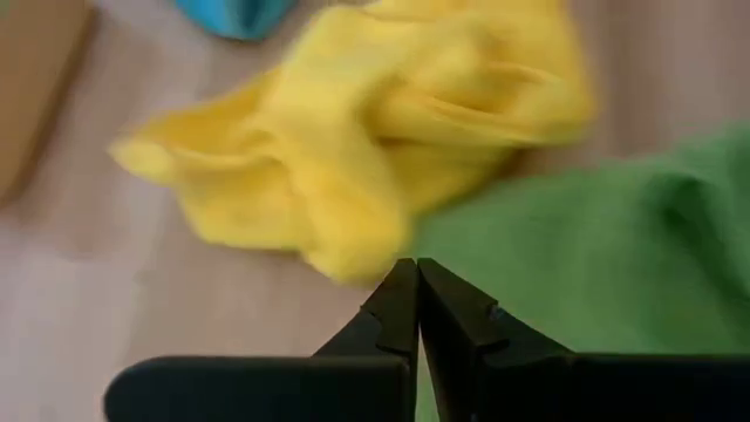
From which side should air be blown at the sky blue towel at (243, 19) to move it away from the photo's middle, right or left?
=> Right.
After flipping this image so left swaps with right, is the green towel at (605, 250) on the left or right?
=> Left.
